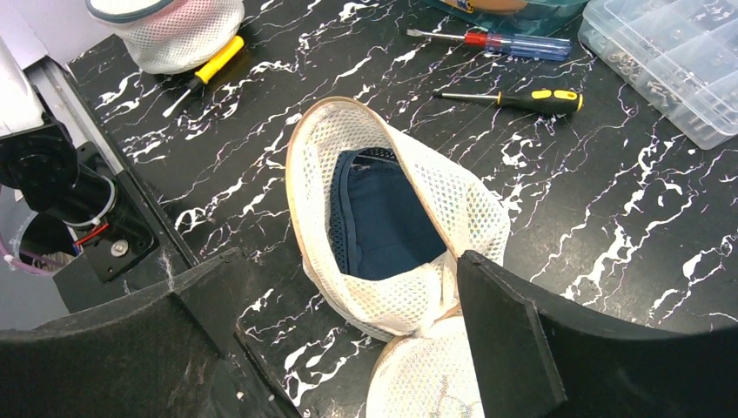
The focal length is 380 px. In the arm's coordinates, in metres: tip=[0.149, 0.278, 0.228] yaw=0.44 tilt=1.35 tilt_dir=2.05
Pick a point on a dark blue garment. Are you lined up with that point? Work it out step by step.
Dark blue garment: pixel (385, 239)
Spot straight below the gripper: (389, 324)
Offset right in the picture ≈ -0.004 m
Offset up in the picture ≈ 0.079 m
Picture right, in the arm's axes = (cos(yaw), sin(yaw)) = (cos(0.44), sin(0.44)) = (0.905, 0.426)
Picture up, in the arm's axes = (-sin(yaw), cos(yaw)) = (-0.426, 0.905)
Move = offset right · picture right + offset up · picture up = -0.004 · (0.905, 0.426) + 0.079 · (-0.426, 0.905) = (-0.037, 0.070) m
Goal = tip + move = (0.149, 0.278) + (-0.037, 0.070) = (0.112, 0.348) m
Distance to move = √((-0.037)² + 0.070²) = 0.079 m
Lined up (within 0.02 m)? 0.079 ≥ 0.02, so no
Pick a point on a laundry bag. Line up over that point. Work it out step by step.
Laundry bag: pixel (392, 306)
Spot straight below the gripper: (389, 324)
Offset right in the picture ≈ 0.004 m
Offset up in the picture ≈ 0.010 m
Picture right, in the arm's axes = (cos(yaw), sin(yaw)) = (cos(0.44), sin(0.44)) = (0.905, 0.426)
Picture up, in the arm's axes = (-sin(yaw), cos(yaw)) = (-0.426, 0.905)
Move = offset right · picture right + offset up · picture up = 0.004 · (0.905, 0.426) + 0.010 · (-0.426, 0.905) = (-0.001, 0.011) m
Goal = tip + move = (0.149, 0.278) + (-0.001, 0.011) = (0.148, 0.289) m
Distance to move = √((-0.001)² + 0.011²) = 0.011 m
Lined up to begin with (within 0.02 m)? 0.011 < 0.02, so yes
